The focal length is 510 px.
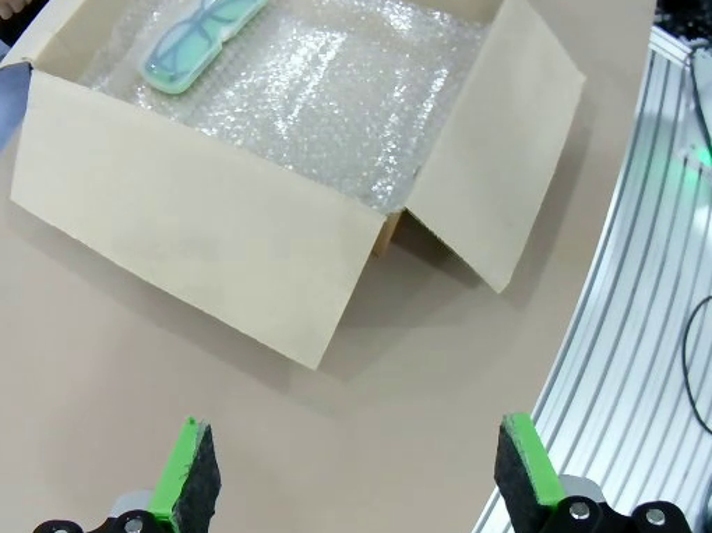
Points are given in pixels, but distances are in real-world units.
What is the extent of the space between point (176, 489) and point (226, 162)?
29.5cm

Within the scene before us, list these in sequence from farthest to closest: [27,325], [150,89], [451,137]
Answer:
[150,89], [27,325], [451,137]

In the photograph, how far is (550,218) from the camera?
0.440 meters

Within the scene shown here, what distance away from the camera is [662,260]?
0.585m

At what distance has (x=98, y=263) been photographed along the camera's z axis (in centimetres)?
42.0

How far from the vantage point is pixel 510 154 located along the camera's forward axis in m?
0.377

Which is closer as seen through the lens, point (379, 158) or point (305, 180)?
point (305, 180)

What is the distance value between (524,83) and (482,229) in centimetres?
13.4

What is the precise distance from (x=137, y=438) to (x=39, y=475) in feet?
0.367

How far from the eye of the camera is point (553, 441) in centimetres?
52.4

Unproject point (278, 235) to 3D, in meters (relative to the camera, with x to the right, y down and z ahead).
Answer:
(-0.055, -0.023, 0.360)

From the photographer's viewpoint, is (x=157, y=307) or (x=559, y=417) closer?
(x=157, y=307)

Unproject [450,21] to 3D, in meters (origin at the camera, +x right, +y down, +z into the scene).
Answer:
(0.098, -0.252, 0.473)

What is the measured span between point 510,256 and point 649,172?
1.298ft

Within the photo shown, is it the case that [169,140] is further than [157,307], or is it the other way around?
[157,307]

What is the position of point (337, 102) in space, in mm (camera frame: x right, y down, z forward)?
(-16, -151, 451)

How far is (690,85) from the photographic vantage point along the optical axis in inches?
26.24

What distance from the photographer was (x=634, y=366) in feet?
1.800

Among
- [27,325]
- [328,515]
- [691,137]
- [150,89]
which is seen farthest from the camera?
[691,137]

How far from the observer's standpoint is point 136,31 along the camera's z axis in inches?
18.34

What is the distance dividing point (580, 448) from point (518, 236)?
0.301 m

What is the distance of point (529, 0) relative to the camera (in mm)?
506

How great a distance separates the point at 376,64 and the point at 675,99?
52.4 centimetres
